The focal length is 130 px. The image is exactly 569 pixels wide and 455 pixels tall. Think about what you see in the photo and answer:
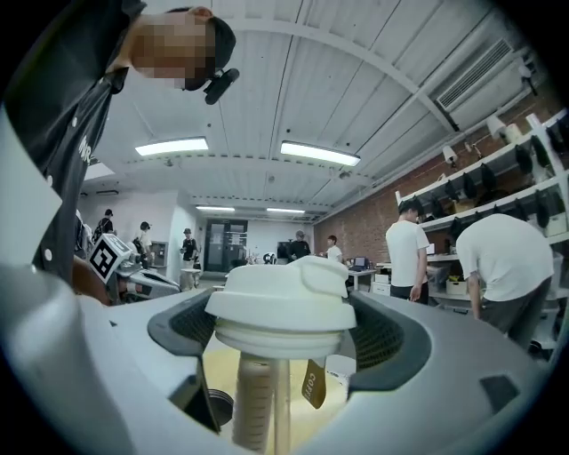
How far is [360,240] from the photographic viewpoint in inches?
128.56

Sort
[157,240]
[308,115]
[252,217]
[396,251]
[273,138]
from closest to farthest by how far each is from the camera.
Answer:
[396,251] < [308,115] < [273,138] < [157,240] < [252,217]

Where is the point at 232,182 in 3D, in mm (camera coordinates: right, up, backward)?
(-1307, 1125, -3319)

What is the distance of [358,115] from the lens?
139.6 centimetres

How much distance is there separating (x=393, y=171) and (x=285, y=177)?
2.397 metres

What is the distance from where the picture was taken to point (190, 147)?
1489 mm

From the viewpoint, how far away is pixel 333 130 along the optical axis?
5.670 ft

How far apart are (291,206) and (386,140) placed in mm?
3335

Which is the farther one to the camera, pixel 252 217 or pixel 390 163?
pixel 252 217

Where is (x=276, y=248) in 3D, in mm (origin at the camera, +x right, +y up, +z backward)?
(-270, -955, -5559)

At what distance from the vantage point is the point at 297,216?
17.818ft

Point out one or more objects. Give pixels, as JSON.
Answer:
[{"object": "lid", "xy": [283, 306]}, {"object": "bottle", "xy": [252, 391]}]

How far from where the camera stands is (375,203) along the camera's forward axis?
9.185ft

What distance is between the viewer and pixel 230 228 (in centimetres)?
552.5

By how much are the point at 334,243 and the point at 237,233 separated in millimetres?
4019

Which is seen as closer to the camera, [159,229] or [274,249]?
[159,229]

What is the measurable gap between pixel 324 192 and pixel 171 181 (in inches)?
171.78

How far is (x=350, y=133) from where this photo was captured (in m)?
1.745
